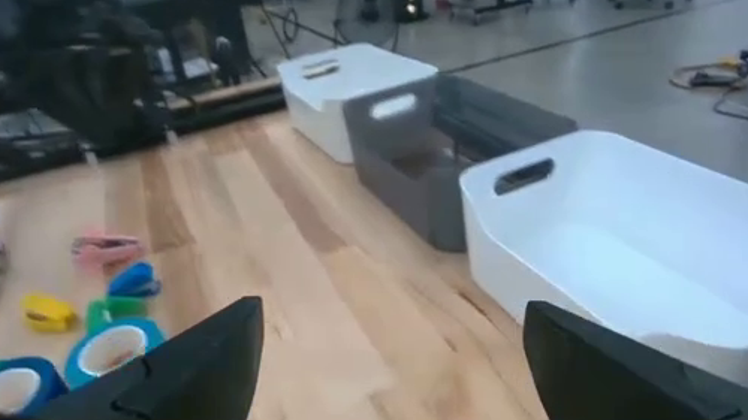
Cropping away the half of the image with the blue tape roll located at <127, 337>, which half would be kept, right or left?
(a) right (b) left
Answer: (a)
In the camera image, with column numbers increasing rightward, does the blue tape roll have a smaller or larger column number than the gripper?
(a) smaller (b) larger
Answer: (a)
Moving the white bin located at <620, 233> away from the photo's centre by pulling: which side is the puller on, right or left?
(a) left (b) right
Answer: (b)
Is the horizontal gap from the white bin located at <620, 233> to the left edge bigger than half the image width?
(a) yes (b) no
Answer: (a)
